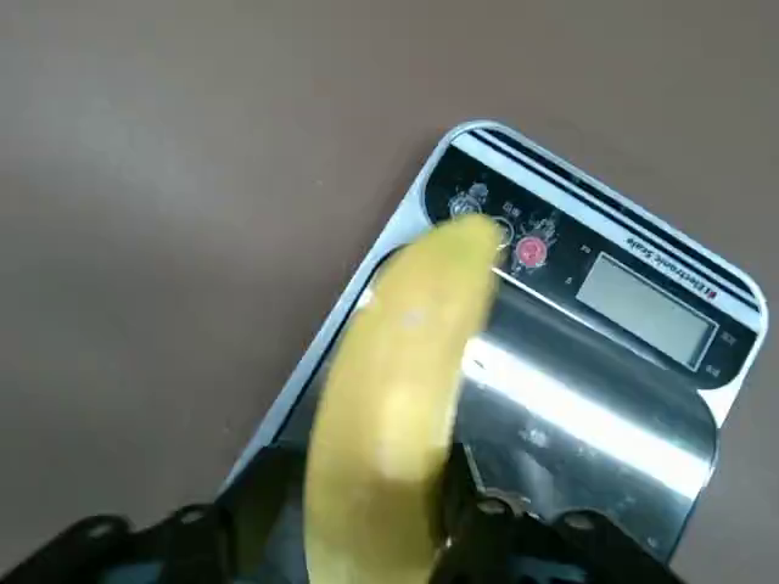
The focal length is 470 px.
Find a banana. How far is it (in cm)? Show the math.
Pixel: (402, 378)
Endpoints: (327, 385), (454, 412)
Apparent size = sqrt((454 - 327)^2 + (412 - 385)^2) = 130 px
True size: about 3.9 cm
Distance from the camera = focal length * true size / apparent size = 470 * 3.9 / 130 = 14.1 cm
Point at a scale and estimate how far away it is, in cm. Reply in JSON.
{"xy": [634, 304], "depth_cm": 17.6}
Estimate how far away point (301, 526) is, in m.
0.15
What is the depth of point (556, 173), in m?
0.18
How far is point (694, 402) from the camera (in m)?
0.17
